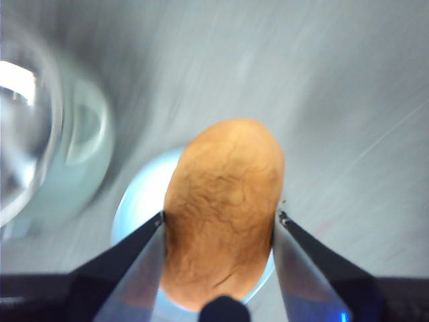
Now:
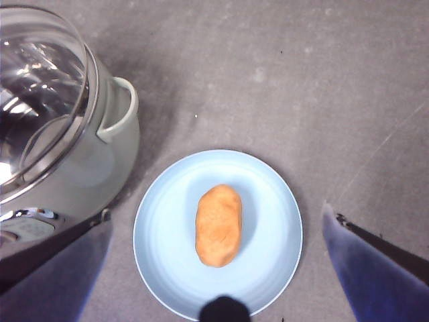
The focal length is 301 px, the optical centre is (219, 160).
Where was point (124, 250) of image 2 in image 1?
on the gripper
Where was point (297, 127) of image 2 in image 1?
[285, 124]
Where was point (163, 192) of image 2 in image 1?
[141, 193]
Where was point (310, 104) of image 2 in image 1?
[301, 97]
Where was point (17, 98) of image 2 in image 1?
out of view
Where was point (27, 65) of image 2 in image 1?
out of view
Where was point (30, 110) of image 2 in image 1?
out of view
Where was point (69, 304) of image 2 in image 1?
on the gripper
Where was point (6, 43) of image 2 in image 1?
out of view
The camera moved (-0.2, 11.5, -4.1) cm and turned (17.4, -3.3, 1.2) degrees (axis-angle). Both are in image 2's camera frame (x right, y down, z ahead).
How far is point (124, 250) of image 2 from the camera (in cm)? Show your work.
Same point in image 1: it moves with the camera, so can't triangulate
Depth: about 9.1 cm
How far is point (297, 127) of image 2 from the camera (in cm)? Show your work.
Same point in image 1: (285, 124)
Lens distortion: small
Corrected for the turn = (285, 124) rotated by (-17.4, 3.3, -1.2) degrees = (304, 215)
Parallax in y = 215 - 127 = 88 px
Pixels from centre = 215 - 160 = 55 px
Depth = (focal length * move down - pixels from centre * move ahead) / parallax = (301 * 11.5 - 55 * (-4.1)) / 88 = (3461.5 - (-225.5)) / 88 = 3687 / 88 = 41.9 cm
